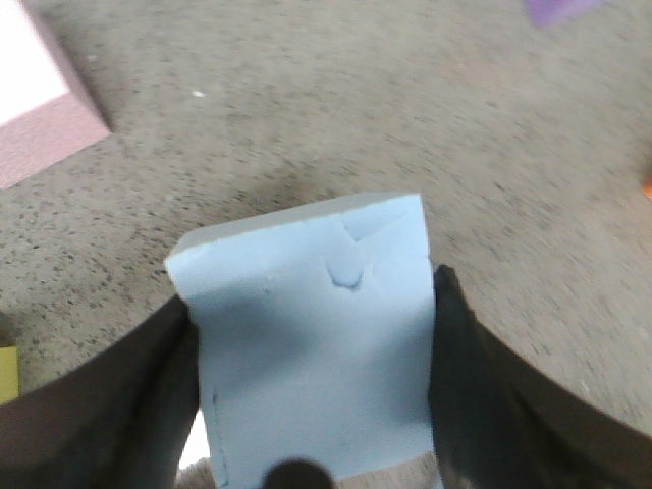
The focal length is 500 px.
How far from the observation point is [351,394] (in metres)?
0.115

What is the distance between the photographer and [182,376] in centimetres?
9.9

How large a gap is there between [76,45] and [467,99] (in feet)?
0.723

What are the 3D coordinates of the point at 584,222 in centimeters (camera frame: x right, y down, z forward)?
(15.0, 0.0, 29.4)

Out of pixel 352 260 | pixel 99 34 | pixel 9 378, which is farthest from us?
pixel 99 34

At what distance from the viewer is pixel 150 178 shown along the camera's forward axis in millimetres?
269

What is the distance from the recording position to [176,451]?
99 millimetres

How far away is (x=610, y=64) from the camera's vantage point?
0.309 m

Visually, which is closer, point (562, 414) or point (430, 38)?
point (562, 414)

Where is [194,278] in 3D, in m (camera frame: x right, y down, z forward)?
(-0.028, 0.012, 0.104)

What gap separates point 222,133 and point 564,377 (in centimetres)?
23.4

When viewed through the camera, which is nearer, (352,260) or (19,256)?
(352,260)

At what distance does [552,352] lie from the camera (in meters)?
0.282

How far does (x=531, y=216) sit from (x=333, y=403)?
0.710 ft

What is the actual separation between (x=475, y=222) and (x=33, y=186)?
0.239 meters

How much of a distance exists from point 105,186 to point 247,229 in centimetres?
18.6

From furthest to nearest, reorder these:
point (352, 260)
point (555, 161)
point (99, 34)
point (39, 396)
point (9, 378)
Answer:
point (555, 161), point (99, 34), point (9, 378), point (352, 260), point (39, 396)

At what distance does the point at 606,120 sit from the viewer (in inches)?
11.96

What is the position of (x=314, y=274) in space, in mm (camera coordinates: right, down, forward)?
(-3, 11, 108)

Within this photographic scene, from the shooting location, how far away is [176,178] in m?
0.270

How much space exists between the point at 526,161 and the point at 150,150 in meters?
0.214

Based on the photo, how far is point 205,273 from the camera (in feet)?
0.342
